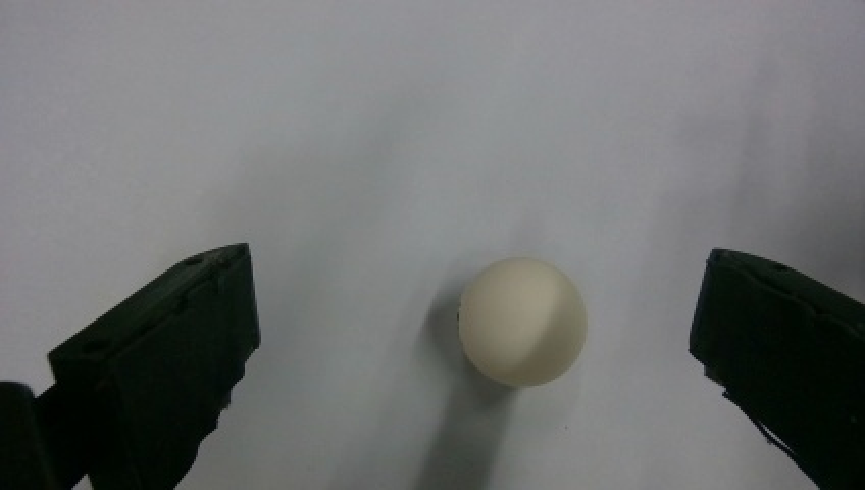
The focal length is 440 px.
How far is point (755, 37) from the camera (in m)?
0.219
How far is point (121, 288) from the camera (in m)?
0.156
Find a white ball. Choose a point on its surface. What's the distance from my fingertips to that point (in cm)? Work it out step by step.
Where the fingertips would meet: at (470, 274), depth ≈ 11.4 cm
White ball: at (525, 319), depth ≈ 12.3 cm
Ahead = object depth − fingertip depth = 12.3 − 11.4 = 0.9 cm
Right of the fingertips ≈ 1.6 cm
Down from the fingertips ≈ 1.3 cm
Total distance = √(ahead² + right² + down²) = √(0.9² + 1.6² + 1.3²) = 2.2 cm
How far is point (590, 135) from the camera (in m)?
0.192
